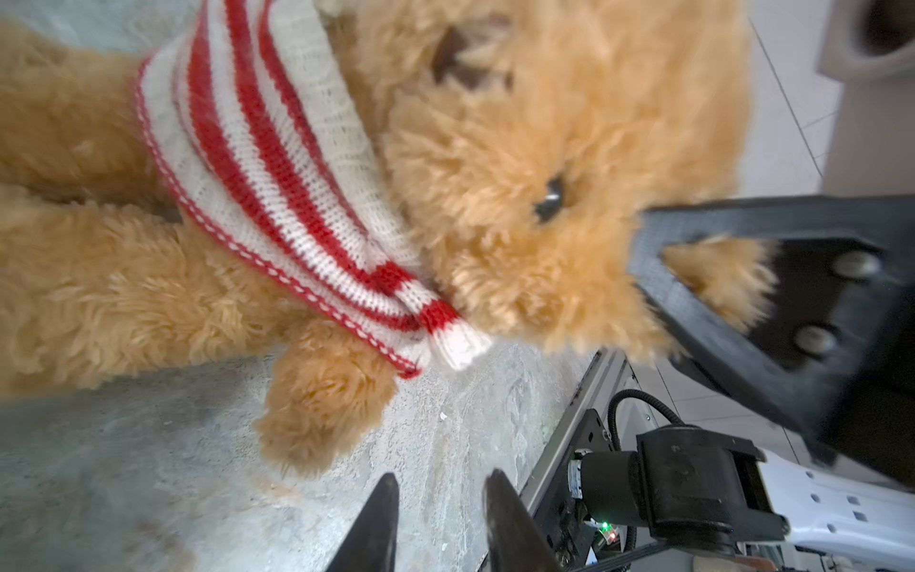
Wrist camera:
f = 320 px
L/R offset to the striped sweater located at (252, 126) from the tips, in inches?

Left by 2.0 in

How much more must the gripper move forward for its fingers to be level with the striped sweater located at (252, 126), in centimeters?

3.8 cm

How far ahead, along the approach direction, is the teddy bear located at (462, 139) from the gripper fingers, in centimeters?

1.8 cm

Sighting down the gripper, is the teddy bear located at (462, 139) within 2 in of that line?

No

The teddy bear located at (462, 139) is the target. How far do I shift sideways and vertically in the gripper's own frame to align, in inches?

Right by 0.2 in, up by 3.4 in

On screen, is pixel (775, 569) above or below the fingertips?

Below

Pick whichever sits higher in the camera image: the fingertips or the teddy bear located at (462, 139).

The teddy bear located at (462, 139)

